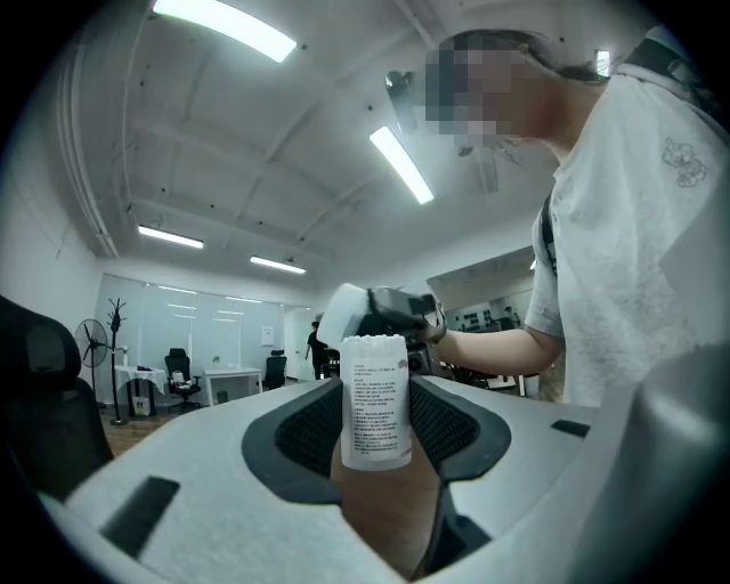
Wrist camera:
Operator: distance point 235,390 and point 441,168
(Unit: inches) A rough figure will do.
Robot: They're about 229 in apart.
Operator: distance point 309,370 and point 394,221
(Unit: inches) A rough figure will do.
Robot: They're about 179 in apart.
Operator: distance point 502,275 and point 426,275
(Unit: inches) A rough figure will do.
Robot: They're about 76 in apart.
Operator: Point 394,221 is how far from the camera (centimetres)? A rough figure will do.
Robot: The camera is 381 cm from point 394,221.
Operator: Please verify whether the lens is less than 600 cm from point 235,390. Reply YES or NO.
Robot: YES.
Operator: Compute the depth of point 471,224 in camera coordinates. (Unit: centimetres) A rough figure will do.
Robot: Roughly 285 cm from the viewpoint.
